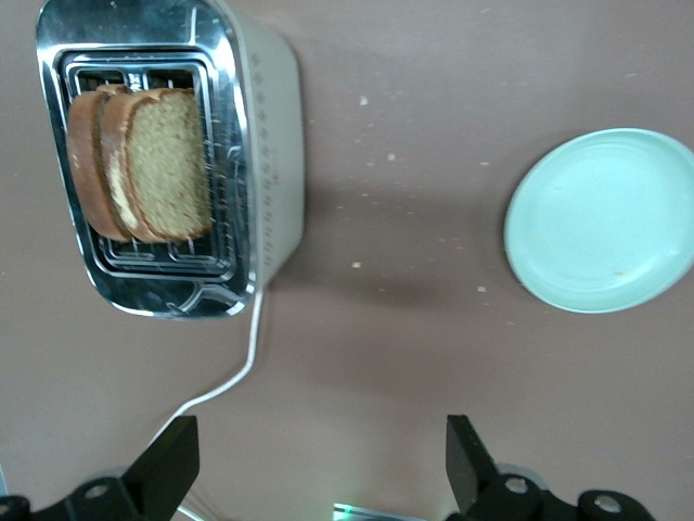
<question>To shove the blue plate at 599,233 toward the middle of the image, which side of it do you press on, right or left?</question>
<answer>right</answer>
<question>After exchanging the two side halves of this picture, would the left half contain the blue plate at 599,233?</question>
<answer>yes</answer>
